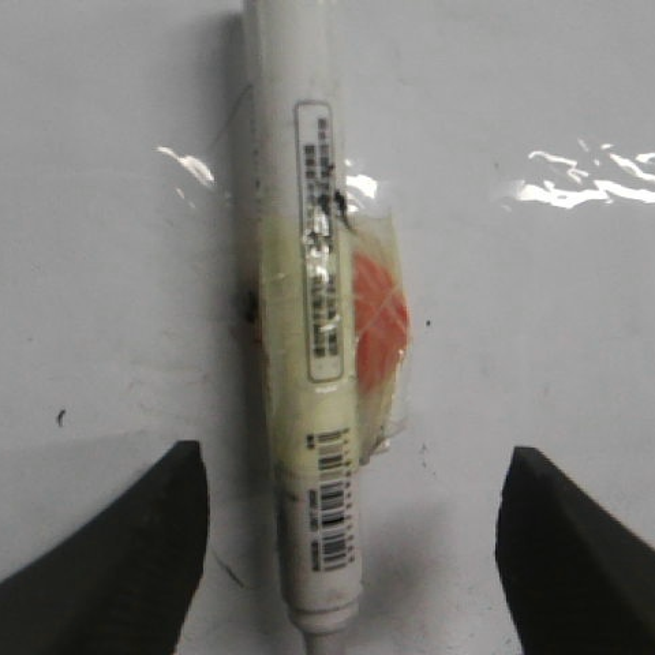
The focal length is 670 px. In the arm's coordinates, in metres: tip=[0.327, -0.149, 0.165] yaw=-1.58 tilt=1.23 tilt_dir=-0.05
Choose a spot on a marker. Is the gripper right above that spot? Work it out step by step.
Marker: pixel (310, 328)
Where the gripper would land: (355, 497)
Error right in the image ≈ -0.012 m
Error up in the image ≈ 0.017 m
Image right, in the arm's axes = (cos(yaw), sin(yaw)) = (cos(-1.58), sin(-1.58)) = (-0.009, -1.000)
Image up, in the arm's axes = (-sin(yaw), cos(yaw)) = (1.000, -0.009)
Move = error right * image right + error up * image up = -0.012 * (-0.009, -1.000) + 0.017 * (1.000, -0.009) = (0.017, 0.012) m
Target = tip + move = (0.327, -0.149) + (0.017, 0.012) = (0.344, -0.137) m
Distance to move = sqrt(0.017^2 + 0.012^2) = 0.021 m
Lined up (within 0.02 m)? 0.021 >= 0.02, so no
